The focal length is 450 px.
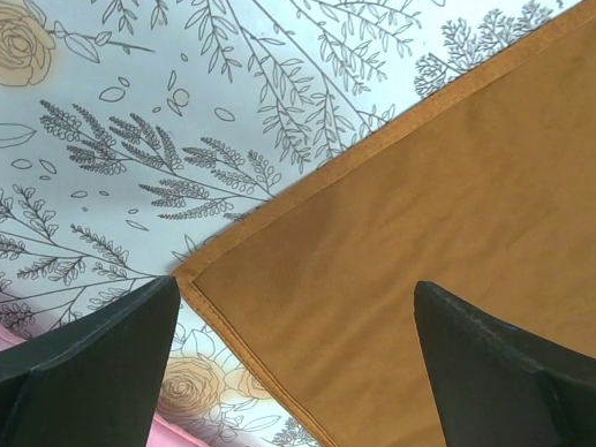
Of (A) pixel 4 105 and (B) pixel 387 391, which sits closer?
(A) pixel 4 105

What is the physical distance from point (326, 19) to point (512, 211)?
0.404 feet

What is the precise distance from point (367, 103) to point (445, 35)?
0.039 metres

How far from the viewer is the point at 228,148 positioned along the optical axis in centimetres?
17.5

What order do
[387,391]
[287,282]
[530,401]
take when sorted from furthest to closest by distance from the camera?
[387,391] → [287,282] → [530,401]

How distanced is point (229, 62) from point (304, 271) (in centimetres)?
9.3

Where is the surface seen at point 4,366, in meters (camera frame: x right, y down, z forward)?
(-0.050, 0.024, 0.076)

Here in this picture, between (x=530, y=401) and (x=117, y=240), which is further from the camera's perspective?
(x=117, y=240)

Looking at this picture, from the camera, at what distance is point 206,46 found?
0.523 ft

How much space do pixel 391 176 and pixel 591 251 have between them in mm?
125

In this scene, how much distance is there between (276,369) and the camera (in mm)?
222

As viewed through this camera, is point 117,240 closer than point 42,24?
No

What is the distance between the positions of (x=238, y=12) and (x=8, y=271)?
13.3 cm

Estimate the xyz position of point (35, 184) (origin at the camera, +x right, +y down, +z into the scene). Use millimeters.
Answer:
(-97, -14, 167)

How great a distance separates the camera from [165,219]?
0.181 metres

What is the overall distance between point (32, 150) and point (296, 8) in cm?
10.7

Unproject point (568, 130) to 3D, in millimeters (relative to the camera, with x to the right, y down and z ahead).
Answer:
(121, -41, 201)

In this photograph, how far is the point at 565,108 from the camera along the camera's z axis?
19.6 centimetres

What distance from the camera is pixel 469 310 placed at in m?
0.113

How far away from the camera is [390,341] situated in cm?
23.0

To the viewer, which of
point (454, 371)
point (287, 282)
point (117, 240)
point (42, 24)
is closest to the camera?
point (454, 371)

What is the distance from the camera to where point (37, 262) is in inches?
7.03

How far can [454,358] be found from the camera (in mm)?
113
